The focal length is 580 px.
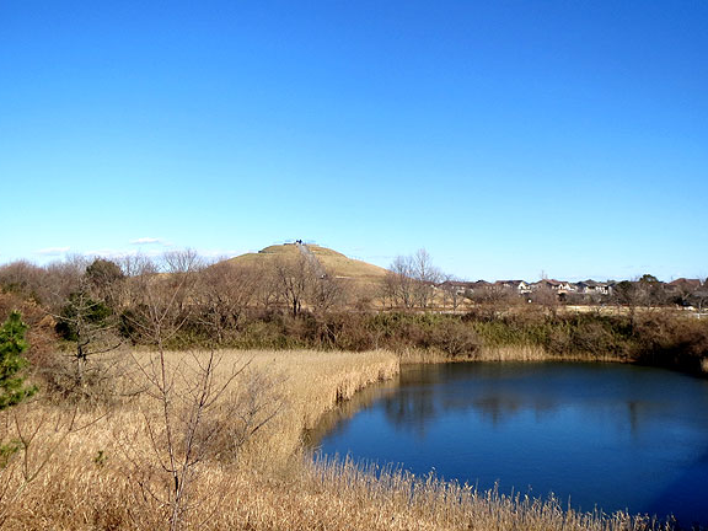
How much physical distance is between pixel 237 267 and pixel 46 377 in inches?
1403

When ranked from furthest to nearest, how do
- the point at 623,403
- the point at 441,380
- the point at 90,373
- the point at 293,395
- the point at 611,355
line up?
1. the point at 611,355
2. the point at 441,380
3. the point at 623,403
4. the point at 293,395
5. the point at 90,373

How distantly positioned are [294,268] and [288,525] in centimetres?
3746

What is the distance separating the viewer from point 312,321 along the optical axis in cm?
3629

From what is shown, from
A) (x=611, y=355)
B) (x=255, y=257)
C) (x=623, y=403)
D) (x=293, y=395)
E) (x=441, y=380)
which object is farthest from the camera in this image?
(x=255, y=257)

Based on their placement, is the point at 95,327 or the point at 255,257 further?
the point at 255,257

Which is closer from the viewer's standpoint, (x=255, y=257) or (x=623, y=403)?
(x=623, y=403)

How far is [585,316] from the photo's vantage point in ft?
121

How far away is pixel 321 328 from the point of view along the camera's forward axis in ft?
115

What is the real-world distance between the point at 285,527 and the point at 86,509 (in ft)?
6.39

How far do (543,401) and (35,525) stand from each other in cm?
1994

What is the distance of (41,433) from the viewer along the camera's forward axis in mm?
8789

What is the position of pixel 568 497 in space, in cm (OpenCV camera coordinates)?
(436, 471, 1173)

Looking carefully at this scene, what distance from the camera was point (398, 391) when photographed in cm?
2430

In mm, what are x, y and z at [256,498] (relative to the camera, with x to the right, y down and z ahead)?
(-1105, 2640, 6591)

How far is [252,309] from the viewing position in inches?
1514

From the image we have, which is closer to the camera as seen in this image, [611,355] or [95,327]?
[95,327]

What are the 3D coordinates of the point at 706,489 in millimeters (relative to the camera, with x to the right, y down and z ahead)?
(7641, 4870, 12479)

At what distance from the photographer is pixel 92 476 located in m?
6.55

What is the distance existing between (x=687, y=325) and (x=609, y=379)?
811cm

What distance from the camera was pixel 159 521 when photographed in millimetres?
5441

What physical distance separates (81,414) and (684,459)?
14.3m

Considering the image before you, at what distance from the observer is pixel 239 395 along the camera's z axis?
1465cm
